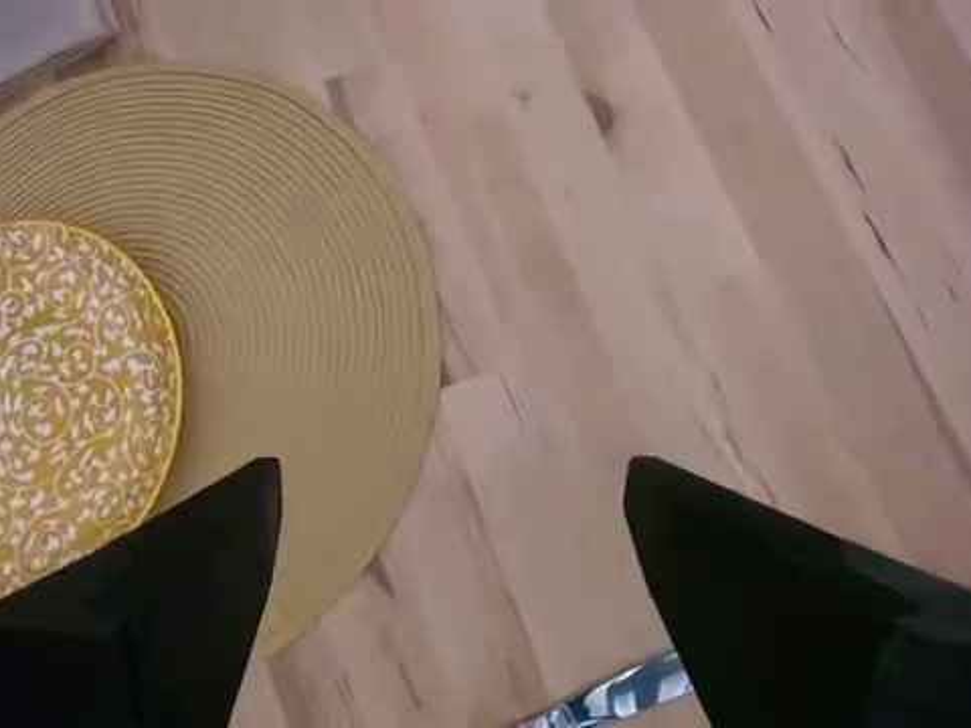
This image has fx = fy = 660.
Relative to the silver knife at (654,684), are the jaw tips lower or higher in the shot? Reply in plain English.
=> The jaw tips are higher in the shot.
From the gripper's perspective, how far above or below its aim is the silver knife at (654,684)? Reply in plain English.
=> Just 192 millimetres down.
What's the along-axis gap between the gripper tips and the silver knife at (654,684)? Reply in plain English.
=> About 141 millimetres.
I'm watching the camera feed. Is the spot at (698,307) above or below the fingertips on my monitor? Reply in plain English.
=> The spot at (698,307) appears above the fingertips in the image.
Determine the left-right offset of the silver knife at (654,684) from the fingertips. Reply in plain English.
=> It's 114 millimetres to the right.
